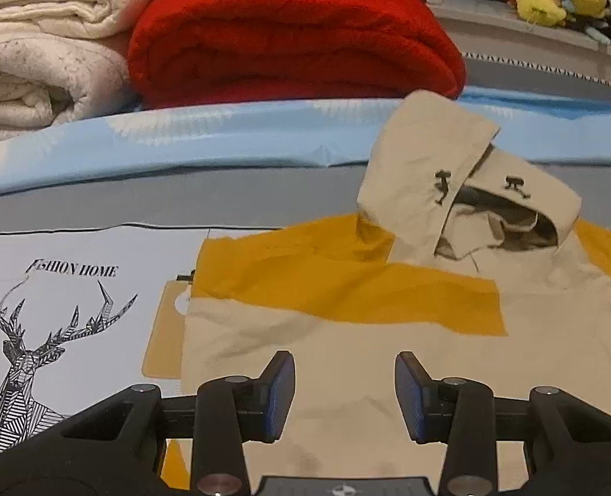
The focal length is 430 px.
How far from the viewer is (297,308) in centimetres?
33.6

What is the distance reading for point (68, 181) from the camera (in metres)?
0.576

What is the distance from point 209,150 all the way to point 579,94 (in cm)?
99.2

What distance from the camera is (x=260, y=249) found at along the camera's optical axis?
384 mm

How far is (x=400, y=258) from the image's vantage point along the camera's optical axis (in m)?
0.396

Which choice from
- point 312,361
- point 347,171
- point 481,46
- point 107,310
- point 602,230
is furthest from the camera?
point 481,46

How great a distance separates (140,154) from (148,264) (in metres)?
0.233

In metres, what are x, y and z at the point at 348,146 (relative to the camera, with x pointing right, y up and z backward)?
(0.061, 0.150, -0.616)

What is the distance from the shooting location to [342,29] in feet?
1.953

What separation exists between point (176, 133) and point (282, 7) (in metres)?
0.248

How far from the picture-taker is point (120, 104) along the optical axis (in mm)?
678

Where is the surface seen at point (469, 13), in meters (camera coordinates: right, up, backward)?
(0.460, 0.692, -1.039)

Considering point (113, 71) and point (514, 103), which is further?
point (514, 103)

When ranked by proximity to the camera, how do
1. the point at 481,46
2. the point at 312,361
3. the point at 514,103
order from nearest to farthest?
the point at 312,361, the point at 514,103, the point at 481,46

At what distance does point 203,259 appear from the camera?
382mm

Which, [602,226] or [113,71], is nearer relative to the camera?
[602,226]

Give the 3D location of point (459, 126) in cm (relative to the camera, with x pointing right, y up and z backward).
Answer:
(20.8, 16.8, -54.1)

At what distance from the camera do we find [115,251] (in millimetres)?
453

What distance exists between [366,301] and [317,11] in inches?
18.06

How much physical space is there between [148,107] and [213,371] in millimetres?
565

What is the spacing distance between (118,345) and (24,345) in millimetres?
111

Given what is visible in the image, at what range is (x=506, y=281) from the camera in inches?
15.11

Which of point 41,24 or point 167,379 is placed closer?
point 167,379
